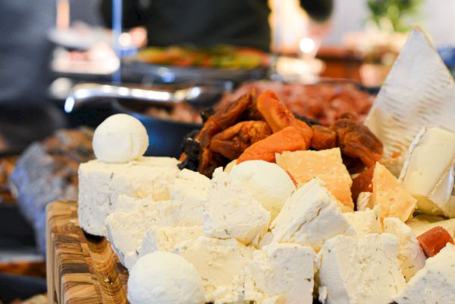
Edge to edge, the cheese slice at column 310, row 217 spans 39 millimetres.
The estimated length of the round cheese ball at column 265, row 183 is 35 millimetres.
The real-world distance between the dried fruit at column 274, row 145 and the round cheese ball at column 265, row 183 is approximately 59 millimetres.
